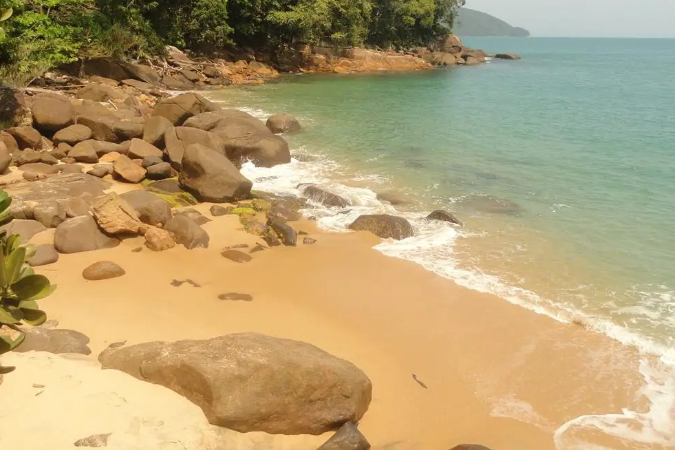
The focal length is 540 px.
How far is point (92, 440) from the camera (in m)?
4.355
